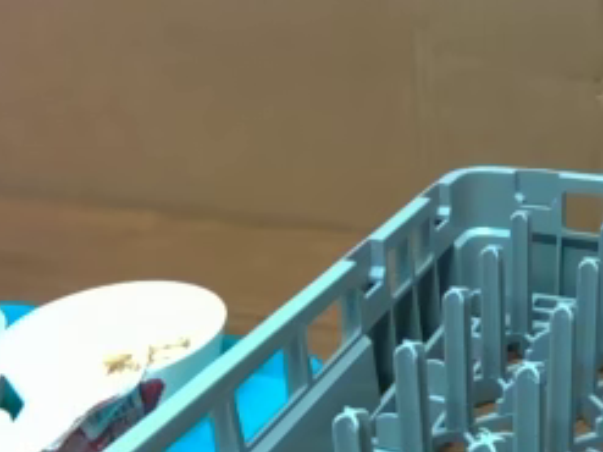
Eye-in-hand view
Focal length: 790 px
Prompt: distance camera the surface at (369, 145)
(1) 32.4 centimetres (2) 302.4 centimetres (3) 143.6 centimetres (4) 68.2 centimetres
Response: 4

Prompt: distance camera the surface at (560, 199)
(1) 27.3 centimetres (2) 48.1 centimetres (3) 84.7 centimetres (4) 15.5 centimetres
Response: 2

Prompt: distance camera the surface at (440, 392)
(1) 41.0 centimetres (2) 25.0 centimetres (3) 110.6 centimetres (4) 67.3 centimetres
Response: 1

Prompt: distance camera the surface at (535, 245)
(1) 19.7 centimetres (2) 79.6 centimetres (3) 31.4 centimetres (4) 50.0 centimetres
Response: 4

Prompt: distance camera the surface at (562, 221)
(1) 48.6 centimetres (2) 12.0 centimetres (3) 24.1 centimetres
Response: 1

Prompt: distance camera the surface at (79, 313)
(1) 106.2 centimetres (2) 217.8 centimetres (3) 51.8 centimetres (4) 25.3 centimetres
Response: 3

